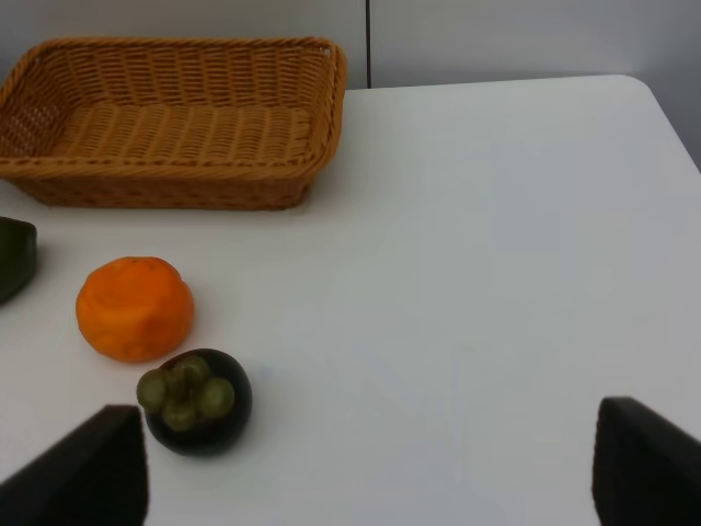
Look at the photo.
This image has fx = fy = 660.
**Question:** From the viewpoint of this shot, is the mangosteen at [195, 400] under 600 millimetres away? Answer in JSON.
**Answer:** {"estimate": true}

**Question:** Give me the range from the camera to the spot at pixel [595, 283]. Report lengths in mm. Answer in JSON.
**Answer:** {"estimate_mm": 482}

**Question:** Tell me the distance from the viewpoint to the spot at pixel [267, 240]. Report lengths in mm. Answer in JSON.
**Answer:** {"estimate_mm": 531}

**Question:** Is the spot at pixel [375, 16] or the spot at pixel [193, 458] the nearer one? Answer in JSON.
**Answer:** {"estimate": "spot at pixel [193, 458]"}

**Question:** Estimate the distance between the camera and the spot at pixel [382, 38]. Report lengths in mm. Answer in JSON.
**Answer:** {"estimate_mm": 673}

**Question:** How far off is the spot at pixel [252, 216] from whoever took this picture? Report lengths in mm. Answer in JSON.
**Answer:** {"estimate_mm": 552}

